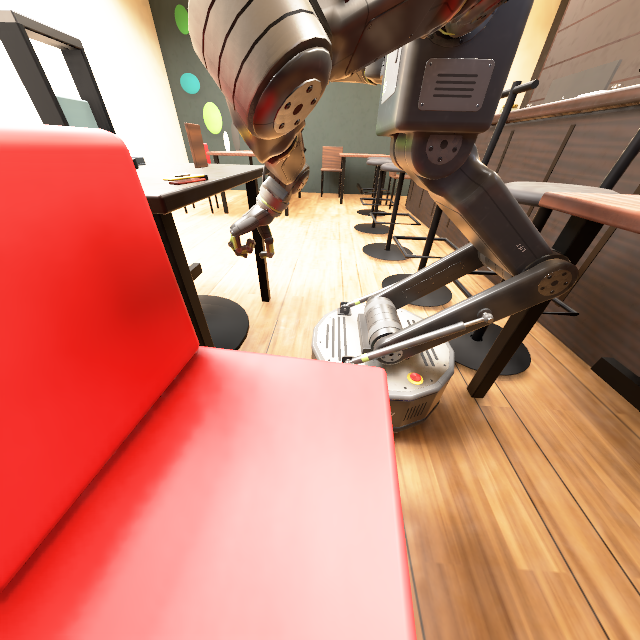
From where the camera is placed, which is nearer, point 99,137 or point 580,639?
point 99,137

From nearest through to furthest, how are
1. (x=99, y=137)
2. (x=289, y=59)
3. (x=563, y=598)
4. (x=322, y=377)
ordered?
(x=289, y=59) < (x=99, y=137) < (x=322, y=377) < (x=563, y=598)

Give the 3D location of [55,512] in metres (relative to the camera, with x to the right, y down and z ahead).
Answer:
(-0.275, 0.200, 0.247)

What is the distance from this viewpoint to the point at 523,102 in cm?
419.5

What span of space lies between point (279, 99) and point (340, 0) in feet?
0.27

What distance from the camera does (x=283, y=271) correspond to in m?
1.92

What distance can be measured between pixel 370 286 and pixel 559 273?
1.22 metres

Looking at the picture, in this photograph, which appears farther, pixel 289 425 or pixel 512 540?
pixel 512 540

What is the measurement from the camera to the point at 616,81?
7.027 ft

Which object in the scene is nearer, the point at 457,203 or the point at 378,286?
the point at 457,203

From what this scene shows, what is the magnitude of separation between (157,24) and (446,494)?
7.01 m

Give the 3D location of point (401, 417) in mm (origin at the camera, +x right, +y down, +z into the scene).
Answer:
(254, 304, 741)

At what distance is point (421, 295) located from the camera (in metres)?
0.90

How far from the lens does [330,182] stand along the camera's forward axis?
5144 mm

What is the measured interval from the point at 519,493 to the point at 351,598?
2.587ft

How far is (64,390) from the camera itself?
9.60 inches

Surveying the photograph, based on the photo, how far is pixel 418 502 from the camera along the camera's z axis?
683 mm

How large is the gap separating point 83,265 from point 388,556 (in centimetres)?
43.9

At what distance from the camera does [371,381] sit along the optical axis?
0.43 m

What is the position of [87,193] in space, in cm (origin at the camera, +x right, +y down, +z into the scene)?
(-24.1, -13.1, 24.6)

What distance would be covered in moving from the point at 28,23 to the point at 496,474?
60.18 inches

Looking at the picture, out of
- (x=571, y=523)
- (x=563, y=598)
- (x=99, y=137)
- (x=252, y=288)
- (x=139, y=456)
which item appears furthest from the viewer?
(x=252, y=288)

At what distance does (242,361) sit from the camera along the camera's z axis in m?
0.46
